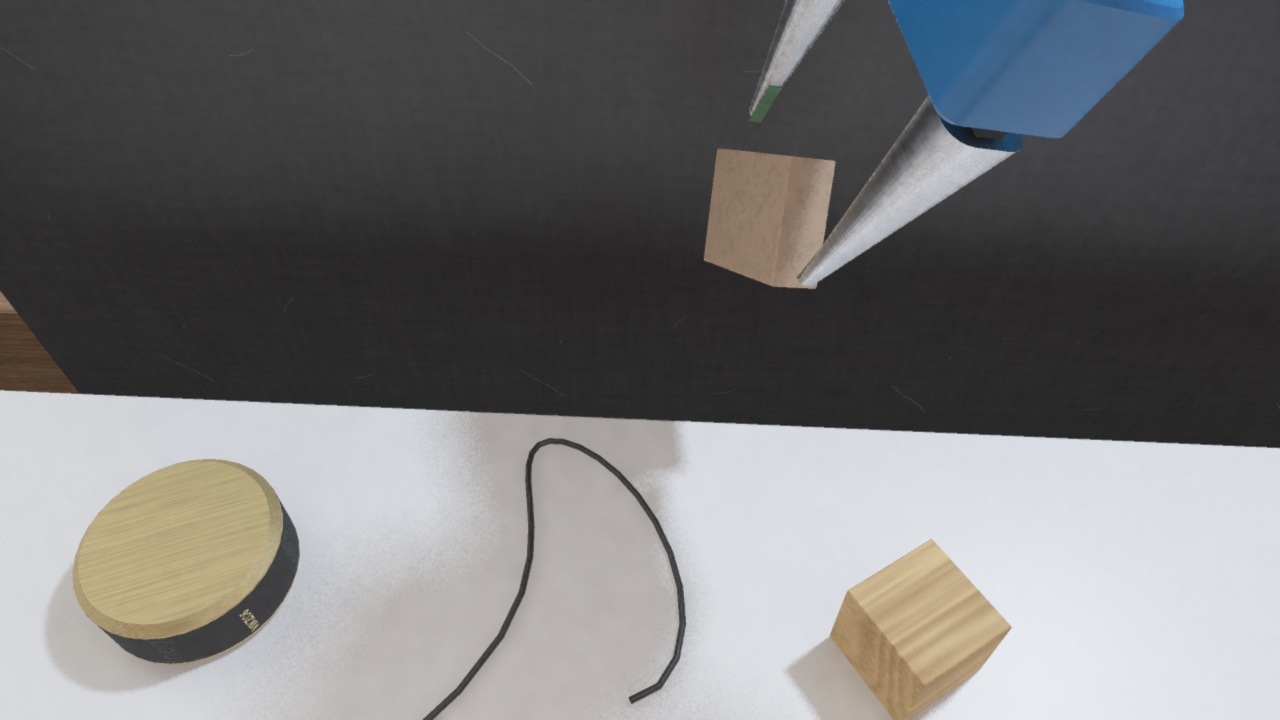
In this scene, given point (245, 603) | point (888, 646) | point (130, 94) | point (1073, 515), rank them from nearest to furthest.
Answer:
point (888, 646) < point (245, 603) < point (1073, 515) < point (130, 94)

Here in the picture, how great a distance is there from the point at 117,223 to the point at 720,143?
359 mm

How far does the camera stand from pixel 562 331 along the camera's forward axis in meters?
0.592

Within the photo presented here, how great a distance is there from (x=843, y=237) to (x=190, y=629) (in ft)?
0.978

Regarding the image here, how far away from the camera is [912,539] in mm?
424

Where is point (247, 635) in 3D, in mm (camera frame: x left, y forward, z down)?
(167, 388, 117)

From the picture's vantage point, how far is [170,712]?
37.3cm

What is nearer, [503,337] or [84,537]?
[84,537]

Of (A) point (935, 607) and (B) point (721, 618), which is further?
(B) point (721, 618)

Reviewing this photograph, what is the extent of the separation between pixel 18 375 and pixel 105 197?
2.960 ft

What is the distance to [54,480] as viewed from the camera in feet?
1.459

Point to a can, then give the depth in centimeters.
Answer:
(187, 561), 37.8 centimeters

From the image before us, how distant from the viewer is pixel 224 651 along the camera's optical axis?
0.385 m

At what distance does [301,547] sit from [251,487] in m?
0.039

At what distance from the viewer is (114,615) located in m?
0.363

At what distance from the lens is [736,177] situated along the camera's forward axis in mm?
409

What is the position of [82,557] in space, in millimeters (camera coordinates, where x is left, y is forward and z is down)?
(232, 380, 82)

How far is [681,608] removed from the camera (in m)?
0.399

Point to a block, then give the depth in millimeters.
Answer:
(917, 630), 349 millimeters
